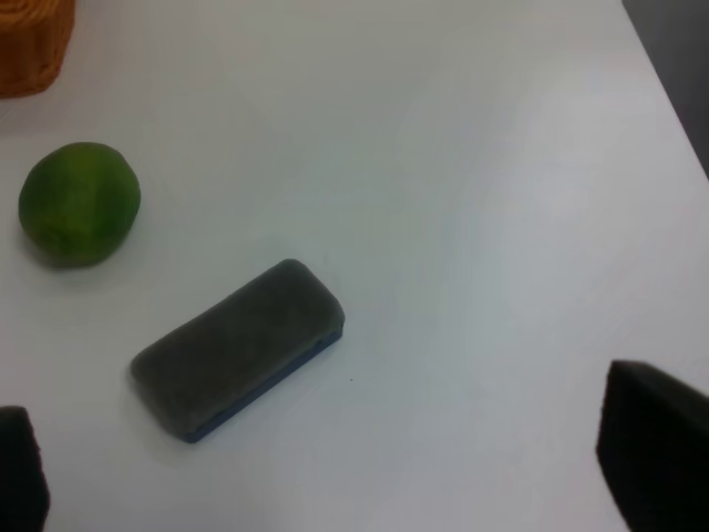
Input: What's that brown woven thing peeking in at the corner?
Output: It looks like part of a woven basket.
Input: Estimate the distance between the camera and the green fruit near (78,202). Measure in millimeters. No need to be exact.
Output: Close to 310 millimetres.
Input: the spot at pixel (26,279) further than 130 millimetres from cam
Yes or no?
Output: Yes
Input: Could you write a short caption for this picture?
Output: A few everyday objects rest on a pale tabletop, seen from a gripper's camera.
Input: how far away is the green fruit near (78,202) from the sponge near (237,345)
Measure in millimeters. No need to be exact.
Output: That's roughly 98 millimetres.
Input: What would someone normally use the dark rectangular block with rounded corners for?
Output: It looks like a whiteboard eraser, which is used to wipe marker off a board.
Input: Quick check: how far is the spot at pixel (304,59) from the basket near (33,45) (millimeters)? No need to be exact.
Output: approx 150 millimetres
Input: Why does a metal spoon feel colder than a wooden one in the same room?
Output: Metal conducts heat away from your hand faster than wood does.
